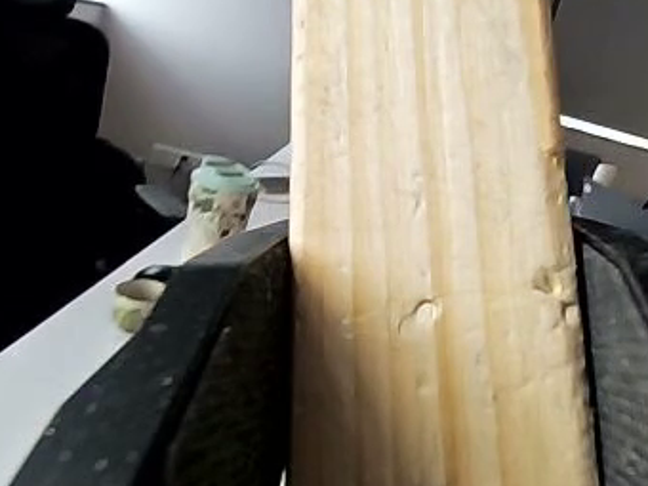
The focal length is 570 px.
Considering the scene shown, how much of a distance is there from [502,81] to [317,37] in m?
0.030

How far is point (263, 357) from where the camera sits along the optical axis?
3.02 inches

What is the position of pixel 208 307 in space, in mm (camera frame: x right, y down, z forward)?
(-13, 7, 71)

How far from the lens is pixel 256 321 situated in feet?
0.247

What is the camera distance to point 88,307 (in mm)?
699

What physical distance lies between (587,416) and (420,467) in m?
0.023

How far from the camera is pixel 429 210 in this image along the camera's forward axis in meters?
0.082

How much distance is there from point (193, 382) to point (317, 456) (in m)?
0.028

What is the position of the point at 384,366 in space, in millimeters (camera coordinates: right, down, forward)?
(8, 17, 81)

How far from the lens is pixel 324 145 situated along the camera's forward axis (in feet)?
0.288

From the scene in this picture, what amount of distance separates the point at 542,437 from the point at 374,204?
0.039m

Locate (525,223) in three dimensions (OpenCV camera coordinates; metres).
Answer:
(0.029, -0.003, 0.079)

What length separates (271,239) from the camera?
0.089 meters

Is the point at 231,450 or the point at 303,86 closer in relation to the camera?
the point at 231,450

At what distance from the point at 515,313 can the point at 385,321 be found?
0.018m

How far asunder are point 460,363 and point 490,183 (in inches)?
1.01

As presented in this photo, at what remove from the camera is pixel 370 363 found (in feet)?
0.267

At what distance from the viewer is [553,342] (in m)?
0.076

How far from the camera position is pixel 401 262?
0.083 m

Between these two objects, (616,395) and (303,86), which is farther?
(303,86)
